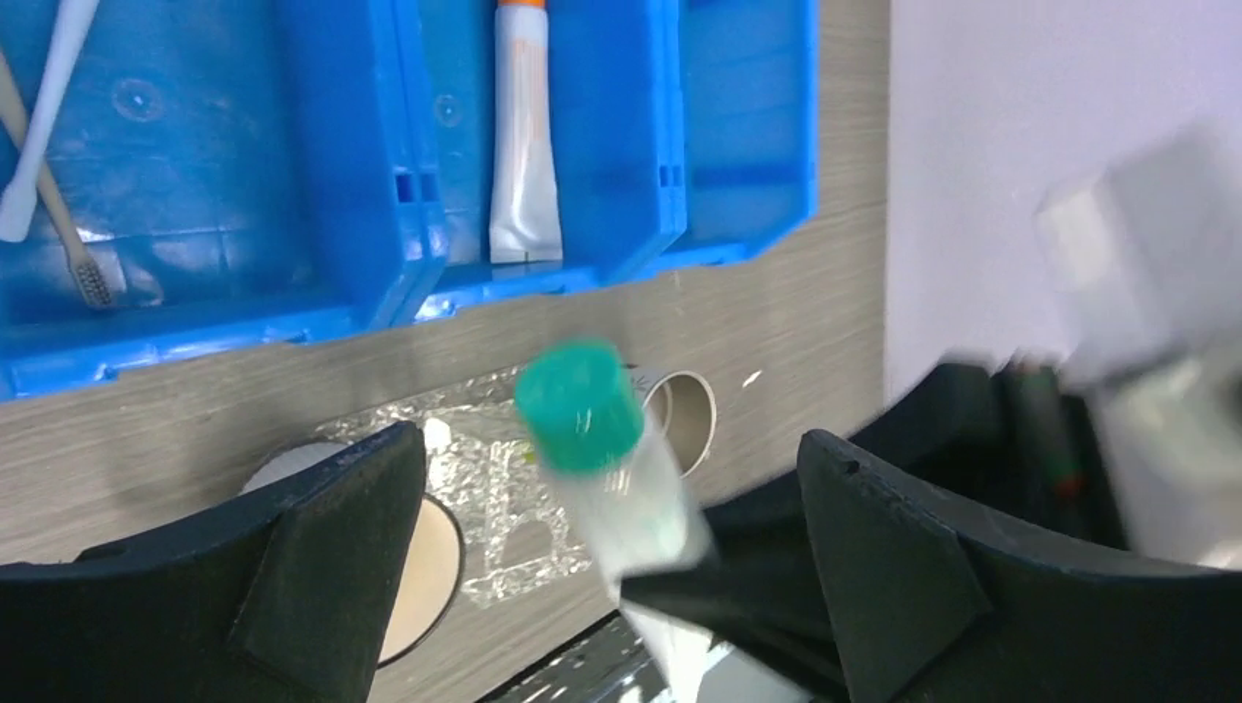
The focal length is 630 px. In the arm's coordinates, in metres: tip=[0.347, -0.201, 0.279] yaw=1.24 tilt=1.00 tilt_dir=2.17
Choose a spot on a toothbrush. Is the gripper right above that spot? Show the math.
Toothbrush: at (88, 277)
Going straight down, the gripper lands at: (606, 430)
Error right in the picture ≈ -0.080 m
Error up in the picture ≈ 0.036 m
Picture right, in the arm's axes = (cos(yaw), sin(yaw)) = (cos(1.24), sin(1.24)) = (0.325, 0.946)
Picture up, in the arm's axes = (-sin(yaw), cos(yaw)) = (-0.946, 0.325)
Move = error right × picture right + error up × picture up = -0.080 × (0.325, 0.946) + 0.036 × (-0.946, 0.325) = (-0.060, -0.064) m
Goal = tip + move = (0.347, -0.201) + (-0.060, -0.064) = (0.287, -0.265) m
Distance to move = √((-0.060)² + (-0.064)²) = 0.088 m
Lined up (within 0.02 m)? 0.088 ≥ 0.02, so no
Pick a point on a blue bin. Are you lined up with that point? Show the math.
Blue bin: at (243, 153)
Going straight down, the gripper lands at: (606, 430)
Error right in the picture ≈ -0.015 m
Error up in the picture ≈ 0.097 m
Picture right, in the arm's axes = (cos(yaw), sin(yaw)) = (cos(1.24), sin(1.24)) = (0.325, 0.946)
Picture up, in the arm's axes = (-sin(yaw), cos(yaw)) = (-0.946, 0.325)
Move = error right × picture right + error up × picture up = -0.015 × (0.325, 0.946) + 0.097 × (-0.946, 0.325) = (-0.097, 0.017) m
Goal = tip + move = (0.347, -0.201) + (-0.097, 0.017) = (0.250, -0.184) m
Distance to move = √((-0.097)² + 0.017²) = 0.098 m
Lined up (within 0.02 m)? 0.098 ≥ 0.02, so no
